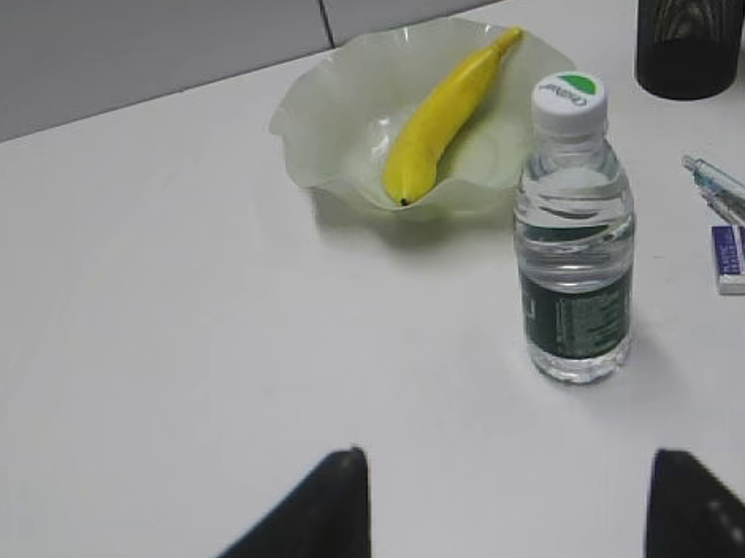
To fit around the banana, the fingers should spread 1.3 in.
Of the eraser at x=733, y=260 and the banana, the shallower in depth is the eraser.
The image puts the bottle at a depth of 13.7 in.
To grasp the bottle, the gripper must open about 2.2 in.
